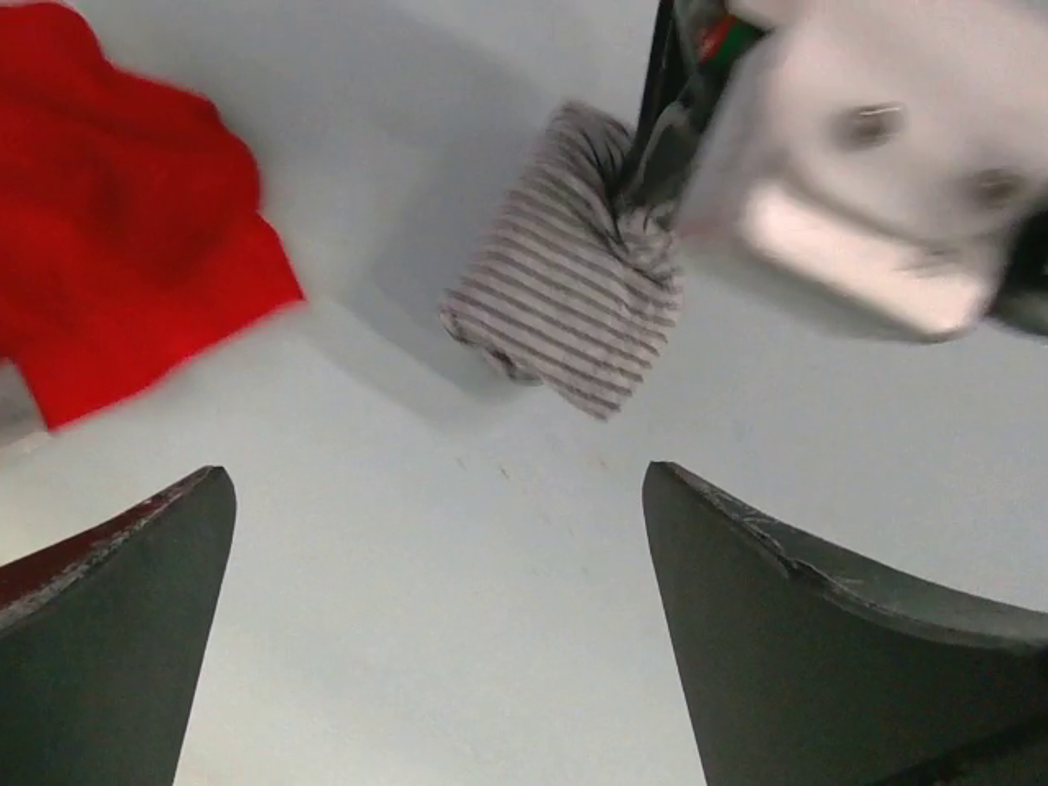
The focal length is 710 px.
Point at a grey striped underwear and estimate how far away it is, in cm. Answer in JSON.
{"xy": [564, 303], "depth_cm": 24.1}
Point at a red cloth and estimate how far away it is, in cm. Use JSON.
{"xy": [4, 192], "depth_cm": 25.9}
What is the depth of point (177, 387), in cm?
28.8
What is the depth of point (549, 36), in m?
0.302
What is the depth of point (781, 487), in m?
0.283
